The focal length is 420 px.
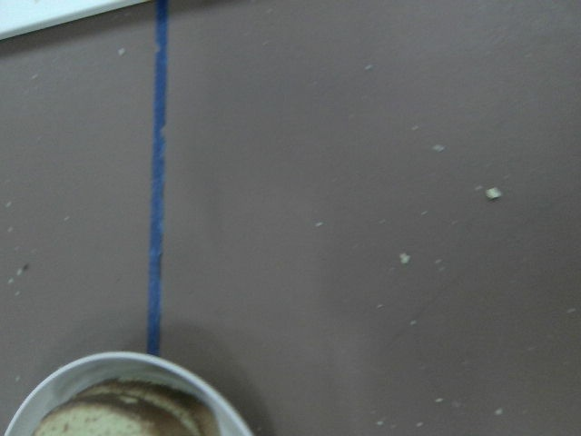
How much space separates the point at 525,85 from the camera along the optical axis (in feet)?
0.728

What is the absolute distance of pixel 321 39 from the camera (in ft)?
0.847

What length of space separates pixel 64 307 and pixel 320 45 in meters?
0.252

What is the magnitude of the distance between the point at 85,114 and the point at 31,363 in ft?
0.612

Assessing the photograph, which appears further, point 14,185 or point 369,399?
point 14,185

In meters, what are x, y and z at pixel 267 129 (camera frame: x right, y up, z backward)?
(-0.015, 0.055, -0.264)

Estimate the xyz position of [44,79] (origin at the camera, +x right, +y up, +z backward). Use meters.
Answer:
(-0.190, 0.106, -0.324)

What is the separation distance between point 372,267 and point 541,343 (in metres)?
0.092

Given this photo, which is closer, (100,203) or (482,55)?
(482,55)

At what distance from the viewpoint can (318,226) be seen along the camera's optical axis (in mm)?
250

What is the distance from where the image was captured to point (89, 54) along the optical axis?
1.023ft

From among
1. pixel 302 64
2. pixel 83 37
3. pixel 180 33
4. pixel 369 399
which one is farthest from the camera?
pixel 83 37

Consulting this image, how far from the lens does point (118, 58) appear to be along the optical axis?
0.995 ft

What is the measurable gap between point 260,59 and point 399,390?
0.705ft

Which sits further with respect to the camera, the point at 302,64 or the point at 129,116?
the point at 129,116

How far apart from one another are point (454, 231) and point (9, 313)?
32.0 centimetres

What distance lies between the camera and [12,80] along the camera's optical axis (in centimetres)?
33.4

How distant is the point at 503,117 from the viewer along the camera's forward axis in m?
0.224

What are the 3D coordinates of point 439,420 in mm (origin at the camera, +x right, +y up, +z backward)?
(79, -108, -222)

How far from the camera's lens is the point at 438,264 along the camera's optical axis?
22.8 cm

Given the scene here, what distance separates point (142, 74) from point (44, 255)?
15.2 cm

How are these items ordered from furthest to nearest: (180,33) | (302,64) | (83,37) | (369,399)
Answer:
(83,37)
(180,33)
(302,64)
(369,399)

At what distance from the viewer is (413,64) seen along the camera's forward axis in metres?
0.240
